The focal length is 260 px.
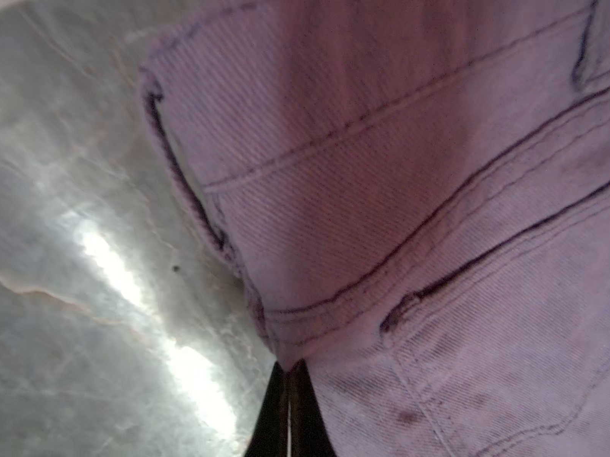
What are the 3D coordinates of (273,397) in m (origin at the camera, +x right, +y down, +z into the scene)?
(-0.009, 0.046, 0.074)

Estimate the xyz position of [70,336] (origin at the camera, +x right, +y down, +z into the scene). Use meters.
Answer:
(-0.083, 0.036, 0.086)

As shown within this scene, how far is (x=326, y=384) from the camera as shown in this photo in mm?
110

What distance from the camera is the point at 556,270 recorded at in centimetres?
13.1

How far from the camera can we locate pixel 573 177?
0.123 m

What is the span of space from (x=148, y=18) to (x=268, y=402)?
111 mm

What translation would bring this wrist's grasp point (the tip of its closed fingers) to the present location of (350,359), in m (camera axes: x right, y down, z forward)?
(0.025, 0.002, 0.016)

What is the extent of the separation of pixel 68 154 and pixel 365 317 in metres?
0.117

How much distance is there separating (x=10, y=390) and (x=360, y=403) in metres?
0.133

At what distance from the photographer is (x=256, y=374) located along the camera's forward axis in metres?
0.110

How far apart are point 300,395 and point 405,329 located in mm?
60

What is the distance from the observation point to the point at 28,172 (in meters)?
0.073

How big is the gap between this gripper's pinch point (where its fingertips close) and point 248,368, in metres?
0.023

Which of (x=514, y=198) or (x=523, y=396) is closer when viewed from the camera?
(x=514, y=198)

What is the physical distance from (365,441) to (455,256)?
3.51 inches

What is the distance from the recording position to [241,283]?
0.323ft

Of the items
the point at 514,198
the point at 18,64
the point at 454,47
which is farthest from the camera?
the point at 514,198

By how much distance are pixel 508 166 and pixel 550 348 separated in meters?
0.093

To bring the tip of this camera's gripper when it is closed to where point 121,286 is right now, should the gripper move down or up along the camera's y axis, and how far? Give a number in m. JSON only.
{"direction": "up", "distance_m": 0.031}

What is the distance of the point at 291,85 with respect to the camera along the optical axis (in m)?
0.080

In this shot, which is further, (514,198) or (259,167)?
(514,198)

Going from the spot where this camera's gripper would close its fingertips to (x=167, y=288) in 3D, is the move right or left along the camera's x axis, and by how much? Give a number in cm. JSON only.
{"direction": "left", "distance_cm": 4.5}

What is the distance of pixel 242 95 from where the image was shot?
0.253 feet

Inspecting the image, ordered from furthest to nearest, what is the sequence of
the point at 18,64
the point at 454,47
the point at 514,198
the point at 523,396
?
1. the point at 523,396
2. the point at 514,198
3. the point at 454,47
4. the point at 18,64

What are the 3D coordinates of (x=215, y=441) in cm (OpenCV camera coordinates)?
(-4.0, 8.8, 11.1)

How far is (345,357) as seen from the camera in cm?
11.0

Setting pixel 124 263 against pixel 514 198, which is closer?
pixel 124 263
